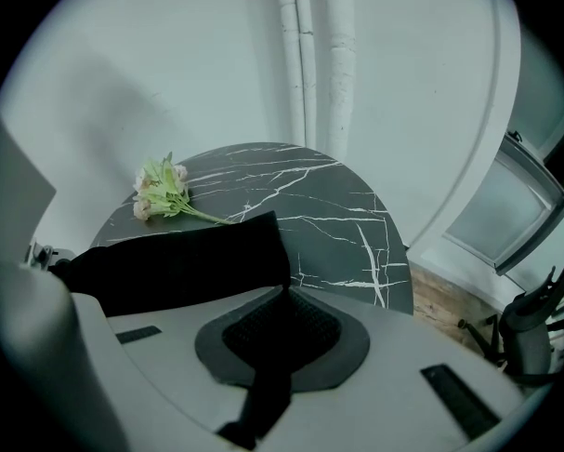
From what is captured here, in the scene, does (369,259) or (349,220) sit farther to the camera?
(349,220)

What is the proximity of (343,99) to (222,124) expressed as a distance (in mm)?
531

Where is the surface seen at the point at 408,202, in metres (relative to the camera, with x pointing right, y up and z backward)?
(0.621, 0.111, -0.541)

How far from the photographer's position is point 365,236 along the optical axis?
16.1 cm

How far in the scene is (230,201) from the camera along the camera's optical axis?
0.243 meters

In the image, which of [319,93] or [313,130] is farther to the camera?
[313,130]

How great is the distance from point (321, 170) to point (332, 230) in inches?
6.17

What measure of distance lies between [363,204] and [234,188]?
0.781 feet

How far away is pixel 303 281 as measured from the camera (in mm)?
139

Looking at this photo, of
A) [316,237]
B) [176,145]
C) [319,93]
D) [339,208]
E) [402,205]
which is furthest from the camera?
[402,205]

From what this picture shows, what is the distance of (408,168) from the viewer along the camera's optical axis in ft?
1.479

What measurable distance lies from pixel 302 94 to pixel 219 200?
52.1cm

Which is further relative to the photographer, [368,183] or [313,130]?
[368,183]

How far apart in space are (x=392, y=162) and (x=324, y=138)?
31.0cm

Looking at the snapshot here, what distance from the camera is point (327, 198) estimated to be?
215mm

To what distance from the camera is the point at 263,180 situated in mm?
273

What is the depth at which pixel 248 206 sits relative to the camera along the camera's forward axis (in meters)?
0.228

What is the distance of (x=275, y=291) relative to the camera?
0.330 ft

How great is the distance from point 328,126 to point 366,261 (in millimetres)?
524

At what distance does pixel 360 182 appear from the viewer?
0.233 metres

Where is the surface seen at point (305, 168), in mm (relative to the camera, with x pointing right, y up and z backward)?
(49, 123, -284)

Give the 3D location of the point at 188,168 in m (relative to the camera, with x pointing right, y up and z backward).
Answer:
(-0.313, 0.186, -0.398)

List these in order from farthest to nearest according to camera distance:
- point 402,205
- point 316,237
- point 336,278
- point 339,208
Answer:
point 402,205
point 339,208
point 316,237
point 336,278
